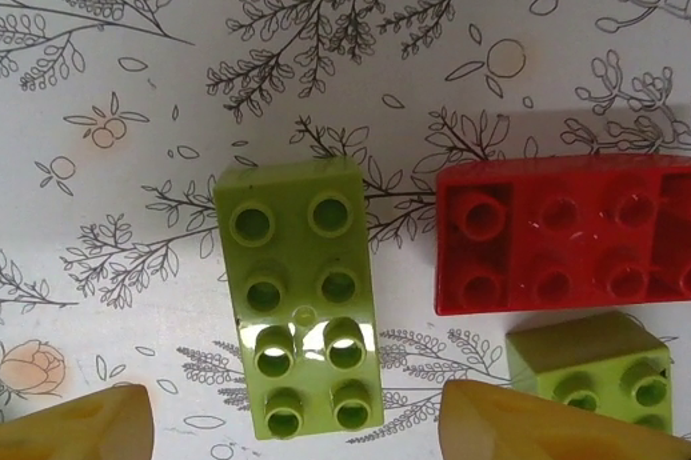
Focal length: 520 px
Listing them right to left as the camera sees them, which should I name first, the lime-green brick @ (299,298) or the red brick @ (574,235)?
the red brick
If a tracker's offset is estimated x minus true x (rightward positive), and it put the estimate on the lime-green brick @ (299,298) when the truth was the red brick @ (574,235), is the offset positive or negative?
negative
